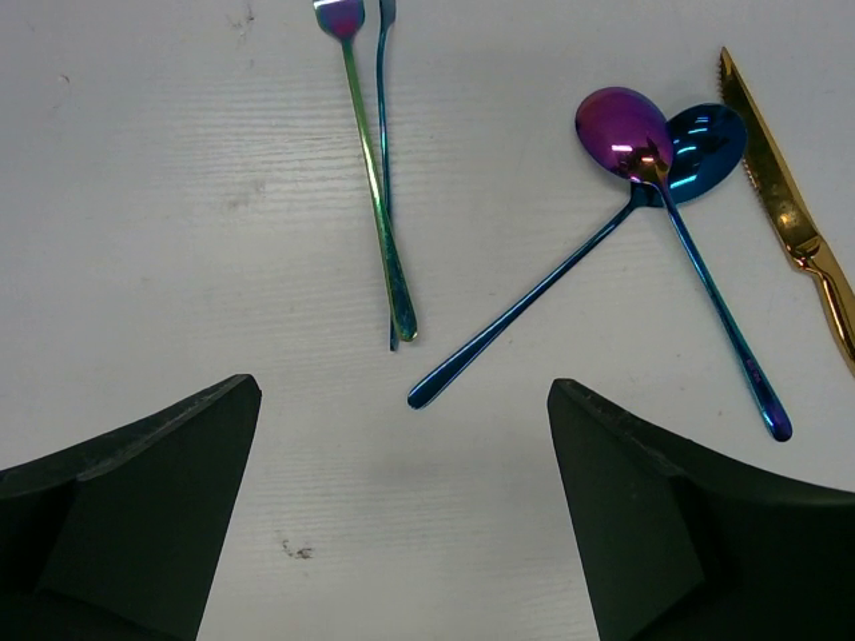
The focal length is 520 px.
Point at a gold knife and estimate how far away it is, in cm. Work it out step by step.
Pixel: (791, 221)
Edge pixels: (770, 221), (805, 203)
Span in pixels = √((805 − 770)² + (221 − 203)²) = 39 px
True span ≈ 1.9 cm
Distance = focal length × true span ÷ span in pixels = 520 × 1.9 ÷ 39 = 25.3 cm
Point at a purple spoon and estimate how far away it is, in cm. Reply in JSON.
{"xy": [623, 124], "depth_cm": 24.6}
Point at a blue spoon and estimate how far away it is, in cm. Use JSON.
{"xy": [706, 144], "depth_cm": 24.0}
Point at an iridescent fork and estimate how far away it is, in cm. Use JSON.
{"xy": [376, 187], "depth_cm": 25.9}
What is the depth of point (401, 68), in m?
0.257
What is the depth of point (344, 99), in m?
0.258
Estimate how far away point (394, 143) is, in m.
0.260
